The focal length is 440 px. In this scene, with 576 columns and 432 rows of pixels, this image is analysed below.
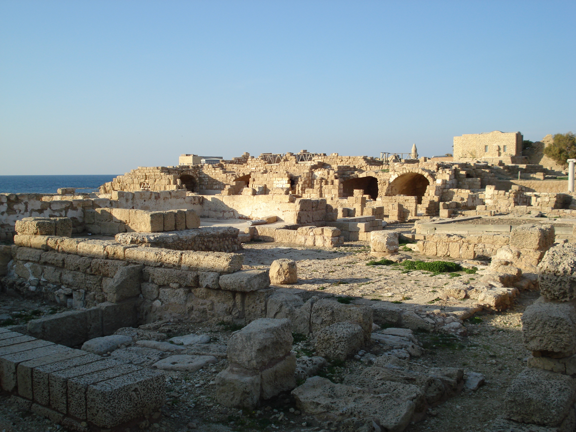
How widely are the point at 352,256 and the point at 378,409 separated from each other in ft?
24.0

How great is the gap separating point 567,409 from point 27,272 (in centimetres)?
773

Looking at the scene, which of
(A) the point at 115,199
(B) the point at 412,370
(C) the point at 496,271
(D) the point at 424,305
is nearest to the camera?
(B) the point at 412,370

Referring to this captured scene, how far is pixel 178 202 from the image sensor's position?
15.9 m

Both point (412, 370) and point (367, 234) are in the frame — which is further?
point (367, 234)

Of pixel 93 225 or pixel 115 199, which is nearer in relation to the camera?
pixel 93 225

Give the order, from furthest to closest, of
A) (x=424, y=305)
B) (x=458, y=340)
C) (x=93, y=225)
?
(x=93, y=225)
(x=424, y=305)
(x=458, y=340)

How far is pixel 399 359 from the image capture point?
170 inches

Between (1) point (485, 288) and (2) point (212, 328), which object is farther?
(1) point (485, 288)

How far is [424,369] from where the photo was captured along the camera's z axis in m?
4.13

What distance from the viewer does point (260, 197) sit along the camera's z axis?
15.9 meters

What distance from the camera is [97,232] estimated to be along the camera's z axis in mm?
11320

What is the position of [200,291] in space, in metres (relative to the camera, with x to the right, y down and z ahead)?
(-1.14, 0.99, 5.76)

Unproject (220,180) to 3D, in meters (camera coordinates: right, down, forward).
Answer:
(-4.77, -2.52, 31.27)

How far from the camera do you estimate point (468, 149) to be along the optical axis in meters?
41.2

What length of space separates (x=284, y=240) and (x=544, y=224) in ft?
23.1

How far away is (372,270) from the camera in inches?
347

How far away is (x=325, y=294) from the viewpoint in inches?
261

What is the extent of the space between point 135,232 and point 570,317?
7.91m

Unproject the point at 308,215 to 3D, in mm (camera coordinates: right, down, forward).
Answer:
(669, -9, 14367)

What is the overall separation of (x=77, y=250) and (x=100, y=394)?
479 centimetres

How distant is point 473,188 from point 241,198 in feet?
52.9

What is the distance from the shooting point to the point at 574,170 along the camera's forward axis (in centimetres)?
2795
